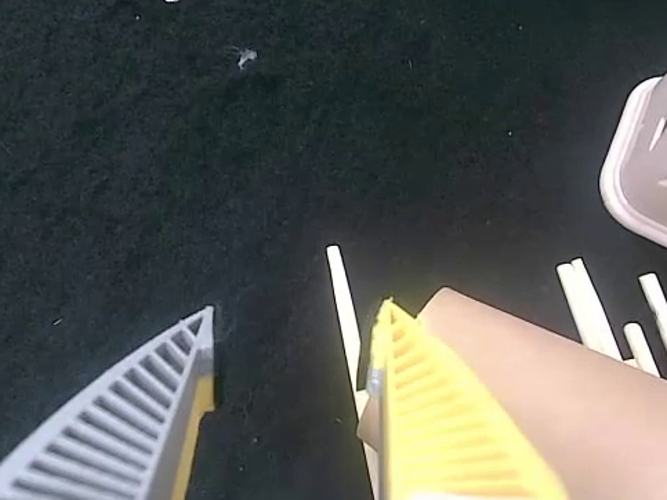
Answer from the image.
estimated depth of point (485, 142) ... 248 mm
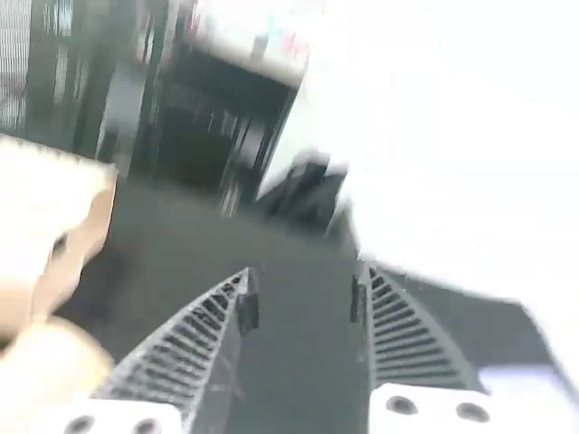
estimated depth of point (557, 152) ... 993 mm
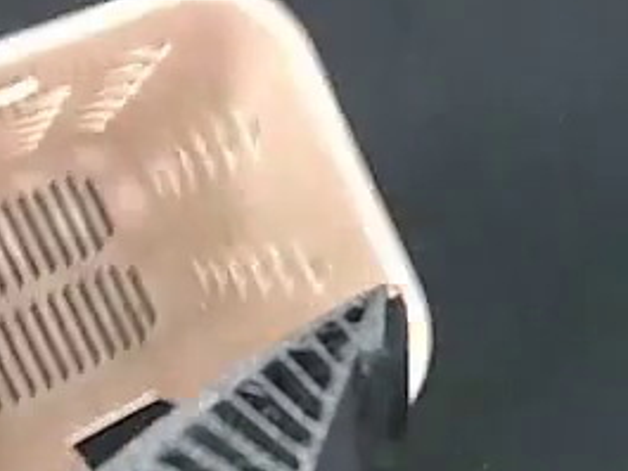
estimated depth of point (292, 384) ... 114 mm
